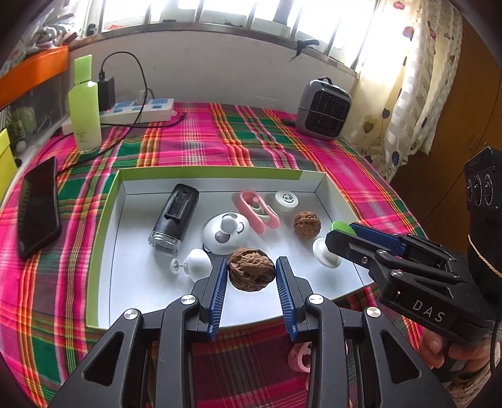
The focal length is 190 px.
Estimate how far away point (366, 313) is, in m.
0.063
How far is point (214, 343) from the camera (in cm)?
11.4
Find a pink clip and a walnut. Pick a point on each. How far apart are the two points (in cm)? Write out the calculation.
Pink clip: pixel (250, 204), depth ≈ 19.4 cm
Walnut: pixel (306, 222), depth ≈ 18.3 cm
Offset across the image ≈ 5.7 cm
Depth offset = 19.4 − 18.3 = 1.1 cm
Distance = √(offset across the image² + depth offset²) = √(5.7² + 1.1²) = 5.8 cm
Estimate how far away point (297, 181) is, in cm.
22.9
